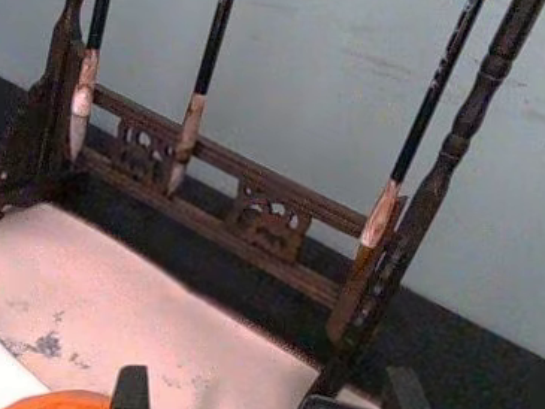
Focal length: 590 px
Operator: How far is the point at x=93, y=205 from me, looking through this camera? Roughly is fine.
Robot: 0.46 m
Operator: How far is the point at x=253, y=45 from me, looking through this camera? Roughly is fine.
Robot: 0.50 m
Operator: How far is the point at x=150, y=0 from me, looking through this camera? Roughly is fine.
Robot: 0.54 m
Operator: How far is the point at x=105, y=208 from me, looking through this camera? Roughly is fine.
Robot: 0.46 m
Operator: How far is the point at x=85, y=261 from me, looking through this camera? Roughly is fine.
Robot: 0.39 m
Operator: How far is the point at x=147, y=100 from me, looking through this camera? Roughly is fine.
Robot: 0.57 m
